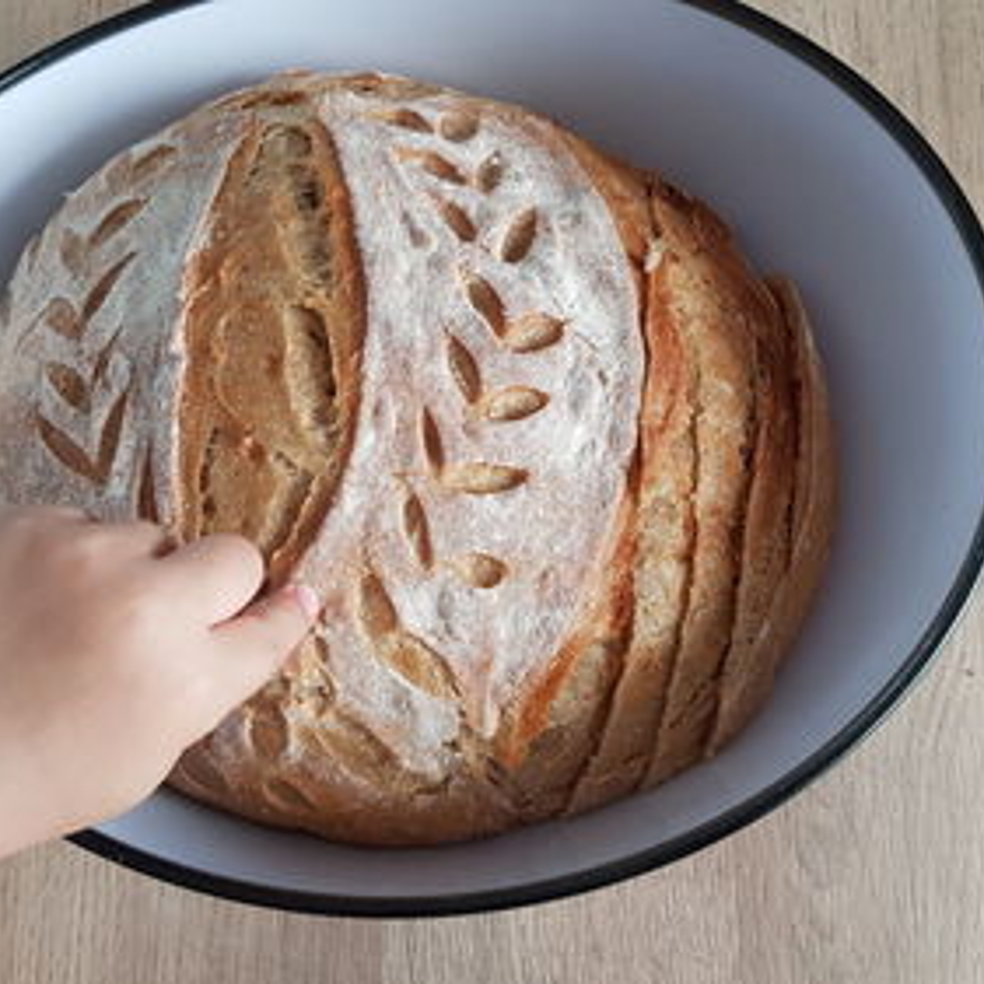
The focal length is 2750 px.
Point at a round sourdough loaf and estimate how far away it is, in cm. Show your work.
Pixel: (425, 446)
Edge pixels: (61, 208), (768, 670)
Size in pixels = √((768 - 61)² + (670 - 208)²) = 845 px
True size ≈ 22.5 cm
Depth = focal length × true size / size in pixels = 2750 × 22.5 / 845 = 73.2 cm
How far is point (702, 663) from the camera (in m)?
0.735
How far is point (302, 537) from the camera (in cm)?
70.9
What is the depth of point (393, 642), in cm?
71.0
